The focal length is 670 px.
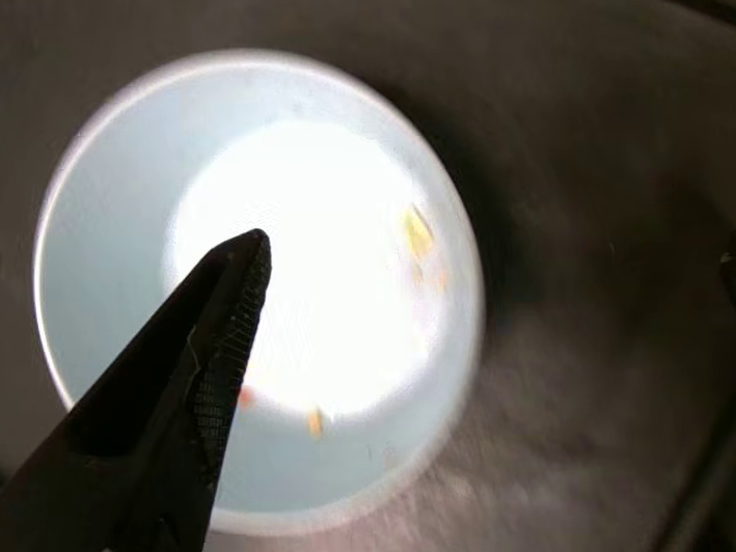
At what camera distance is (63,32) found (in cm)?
24.2

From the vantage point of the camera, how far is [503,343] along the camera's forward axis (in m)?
0.207

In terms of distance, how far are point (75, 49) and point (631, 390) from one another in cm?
21.7

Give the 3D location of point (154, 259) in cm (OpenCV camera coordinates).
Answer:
(-6.8, -0.5, 22.5)

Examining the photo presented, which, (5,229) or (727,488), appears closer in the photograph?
(727,488)

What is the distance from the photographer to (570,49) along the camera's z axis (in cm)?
19.7

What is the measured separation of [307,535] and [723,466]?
0.136 m

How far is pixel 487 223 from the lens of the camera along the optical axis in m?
0.205

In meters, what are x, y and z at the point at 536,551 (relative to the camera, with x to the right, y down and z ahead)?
(0.054, 0.089, 0.209)

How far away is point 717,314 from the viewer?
0.619ft

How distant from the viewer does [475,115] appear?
20.5 cm

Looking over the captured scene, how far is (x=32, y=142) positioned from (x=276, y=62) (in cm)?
11.7

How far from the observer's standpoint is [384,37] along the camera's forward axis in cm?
21.1

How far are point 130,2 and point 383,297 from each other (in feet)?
0.432

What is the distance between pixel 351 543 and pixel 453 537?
0.035 meters

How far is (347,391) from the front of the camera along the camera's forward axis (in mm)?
217

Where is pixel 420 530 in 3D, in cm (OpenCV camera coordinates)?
(1.8, 8.4, 21.7)

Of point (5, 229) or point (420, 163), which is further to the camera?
point (5, 229)

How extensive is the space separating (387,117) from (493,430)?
0.103 meters

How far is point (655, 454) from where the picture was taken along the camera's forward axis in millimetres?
197
